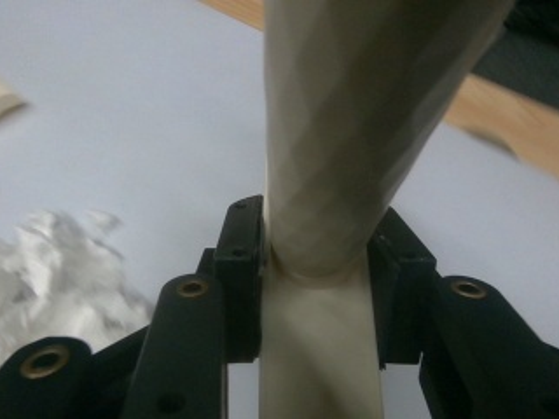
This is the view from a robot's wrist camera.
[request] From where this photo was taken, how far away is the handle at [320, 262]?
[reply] Its depth is about 8 cm.
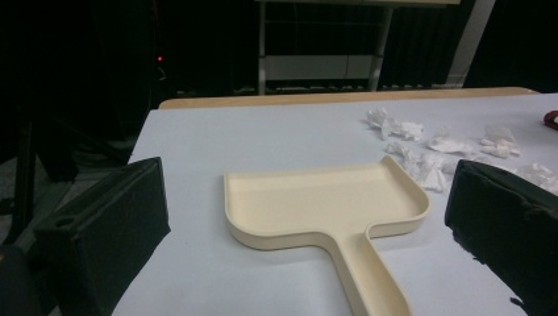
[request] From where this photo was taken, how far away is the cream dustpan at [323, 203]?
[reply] Its depth is about 26 cm.
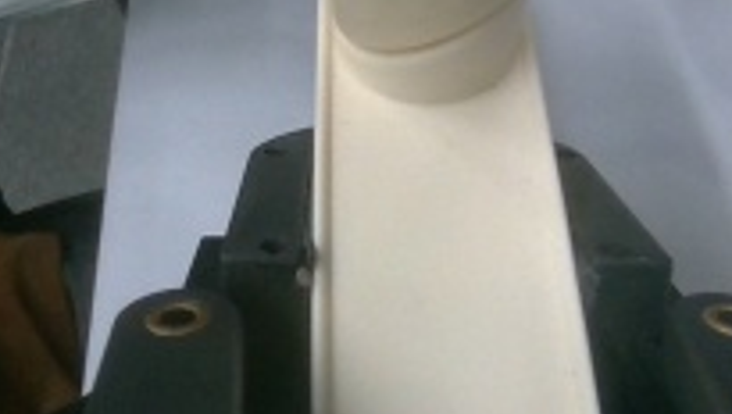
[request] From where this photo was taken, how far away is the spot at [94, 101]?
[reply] Its depth is about 122 cm.
